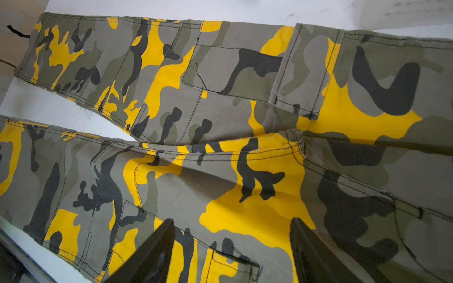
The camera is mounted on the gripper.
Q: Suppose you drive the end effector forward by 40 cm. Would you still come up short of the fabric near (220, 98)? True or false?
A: false
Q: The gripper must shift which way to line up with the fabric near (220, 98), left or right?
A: left
